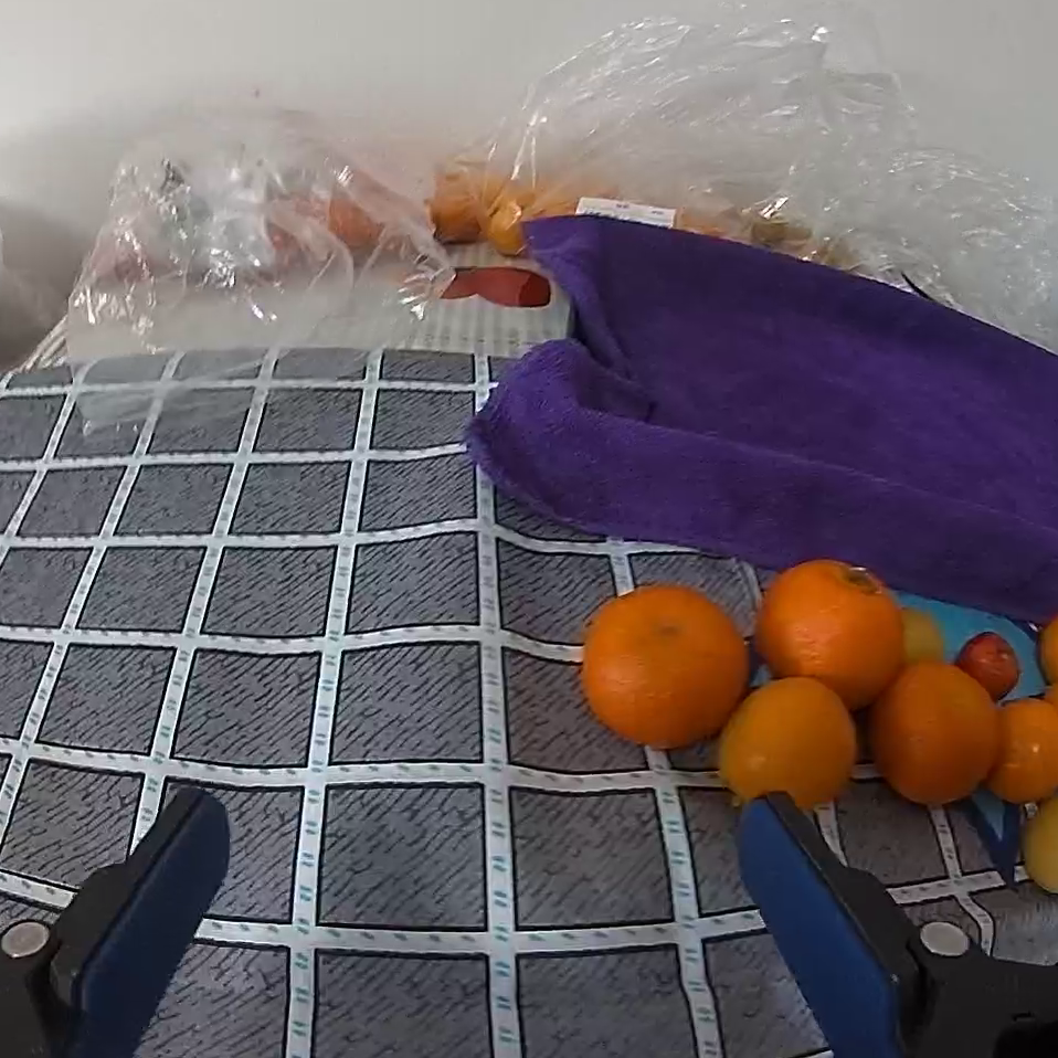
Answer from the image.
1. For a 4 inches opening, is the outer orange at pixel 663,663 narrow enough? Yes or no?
yes
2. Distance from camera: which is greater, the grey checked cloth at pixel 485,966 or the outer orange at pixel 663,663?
the outer orange
